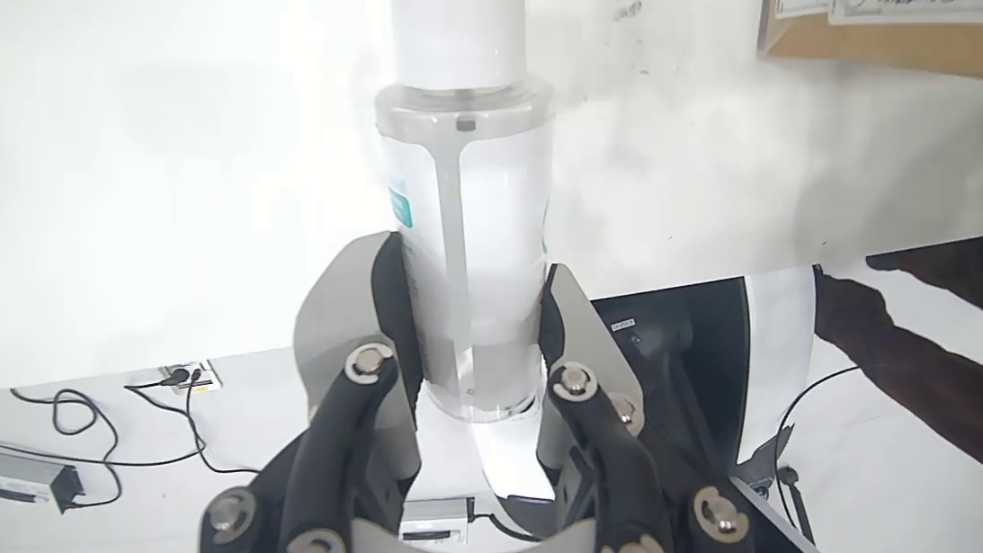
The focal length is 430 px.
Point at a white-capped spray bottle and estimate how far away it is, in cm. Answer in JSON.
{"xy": [465, 122], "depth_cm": 8.0}
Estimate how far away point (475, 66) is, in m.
0.079
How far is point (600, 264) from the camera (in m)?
0.248
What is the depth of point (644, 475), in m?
0.069
